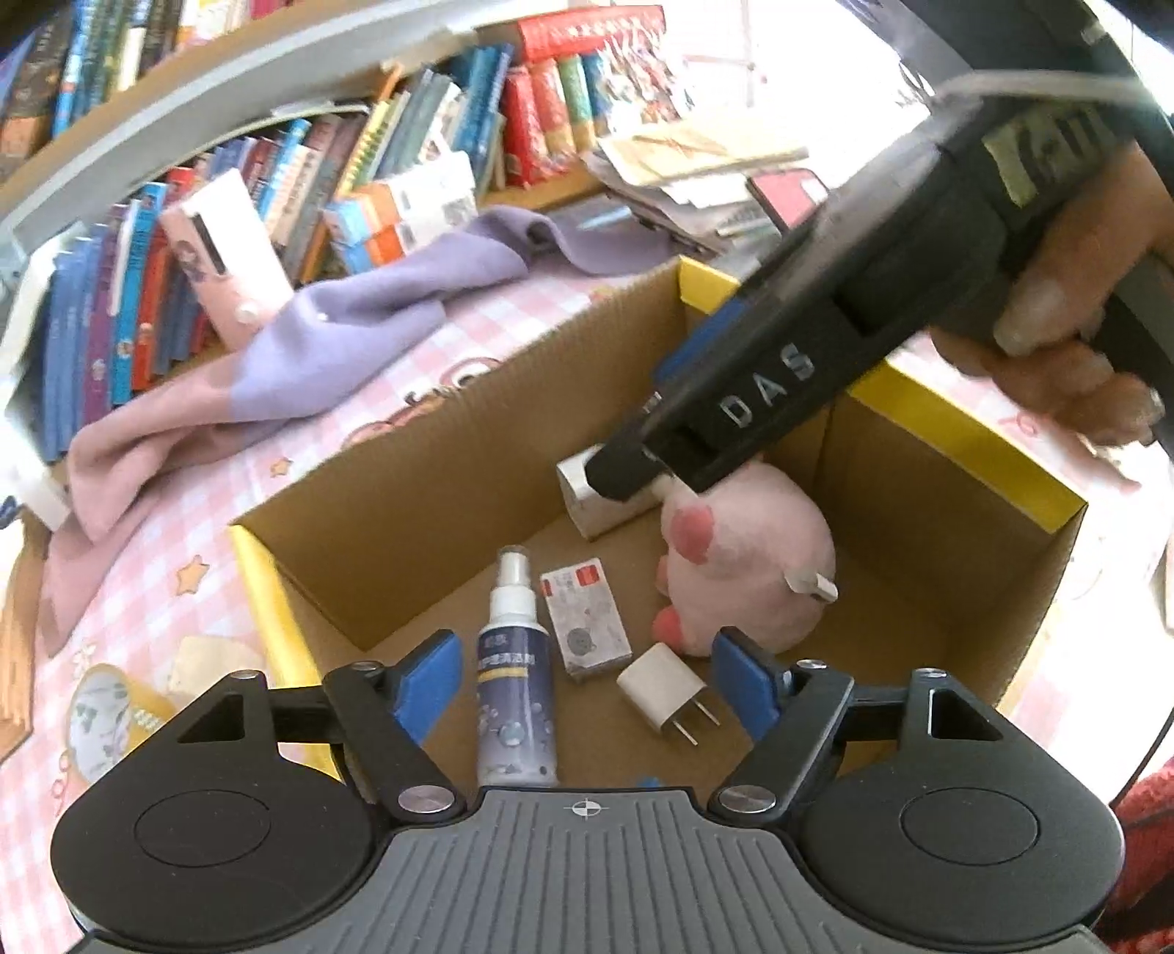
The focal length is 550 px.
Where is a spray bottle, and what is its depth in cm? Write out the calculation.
Location: (514, 661)
Opposite edges: (478, 668), (552, 667)
Size in the image = √((552 − 478)² + (668 − 667)²) = 74 px
Real size ≈ 3.2 cm
Depth = focal length × real size ÷ size in the image = 550 × 3.2 ÷ 74 = 23.8 cm
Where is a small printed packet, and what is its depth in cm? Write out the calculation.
Location: (588, 617)
Opposite edges: (554, 628), (617, 609)
Size in the image = √((617 − 554)² + (628 − 609)²) = 66 px
Real size ≈ 3.1 cm
Depth = focal length × real size ÷ size in the image = 550 × 3.1 ÷ 66 = 25.8 cm
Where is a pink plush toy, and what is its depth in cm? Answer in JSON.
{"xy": [742, 580], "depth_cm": 19.5}
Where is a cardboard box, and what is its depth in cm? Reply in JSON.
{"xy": [412, 470], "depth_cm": 22.6}
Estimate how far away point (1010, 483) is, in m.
0.161
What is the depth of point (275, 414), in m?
0.380
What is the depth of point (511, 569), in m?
0.266
